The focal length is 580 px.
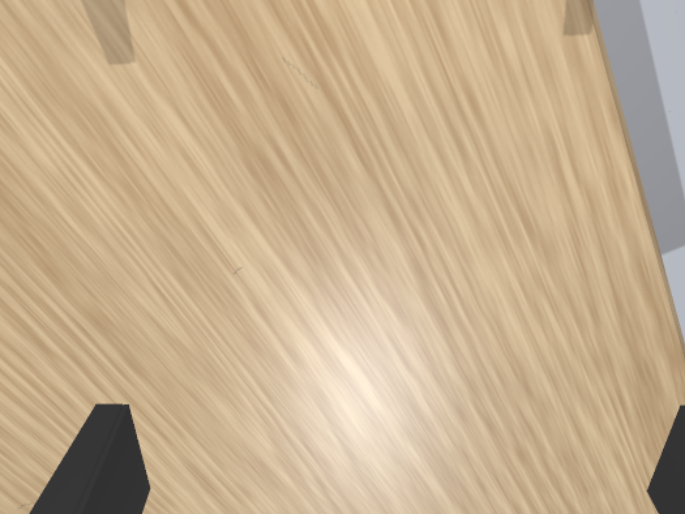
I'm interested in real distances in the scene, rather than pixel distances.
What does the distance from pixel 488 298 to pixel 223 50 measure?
0.329 ft

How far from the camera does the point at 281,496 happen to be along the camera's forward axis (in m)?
0.22

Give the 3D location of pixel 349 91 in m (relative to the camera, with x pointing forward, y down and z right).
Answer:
(0.137, -0.039, 0.002)

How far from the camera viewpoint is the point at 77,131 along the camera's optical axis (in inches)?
5.49

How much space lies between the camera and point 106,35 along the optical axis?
5.04 inches

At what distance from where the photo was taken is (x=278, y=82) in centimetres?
13.5

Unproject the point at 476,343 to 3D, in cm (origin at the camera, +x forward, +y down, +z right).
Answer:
(18.0, 2.7, 4.1)

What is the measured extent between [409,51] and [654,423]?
15.5cm

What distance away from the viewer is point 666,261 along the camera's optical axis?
1.12 metres

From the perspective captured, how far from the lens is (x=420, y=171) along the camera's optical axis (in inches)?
5.87

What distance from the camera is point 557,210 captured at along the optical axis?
0.514 ft

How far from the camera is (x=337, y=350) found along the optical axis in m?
0.18

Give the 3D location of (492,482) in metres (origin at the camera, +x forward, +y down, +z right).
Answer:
(0.216, 0.082, 0.055)

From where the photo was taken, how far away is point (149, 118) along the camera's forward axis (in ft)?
0.45
